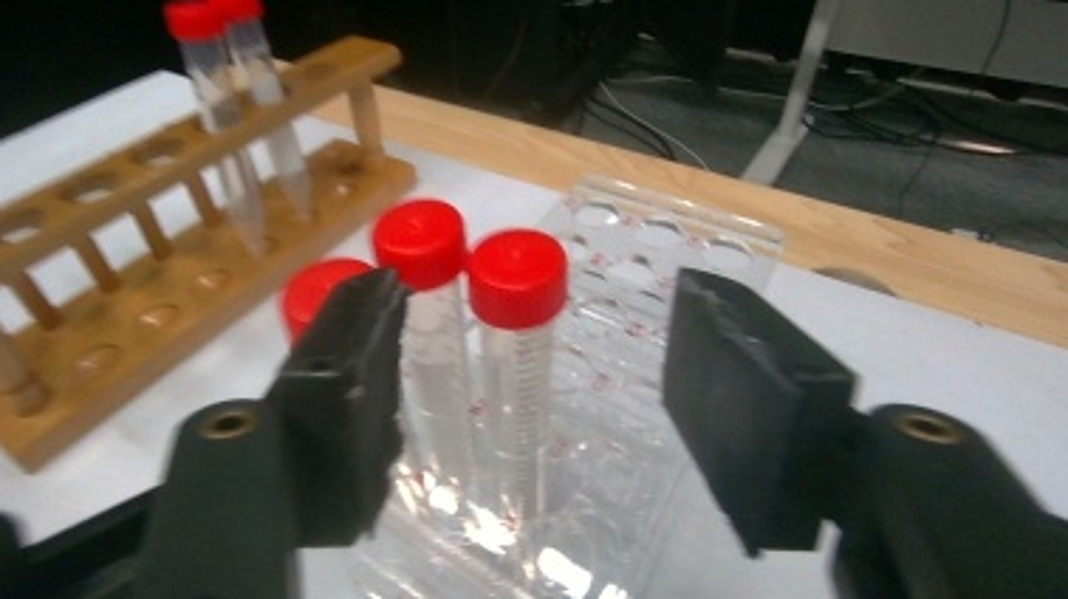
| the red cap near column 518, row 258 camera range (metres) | 0.123 |
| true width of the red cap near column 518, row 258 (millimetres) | 19 |
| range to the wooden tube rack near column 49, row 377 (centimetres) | 25.6 |
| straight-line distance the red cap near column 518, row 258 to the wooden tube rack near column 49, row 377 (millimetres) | 233 |
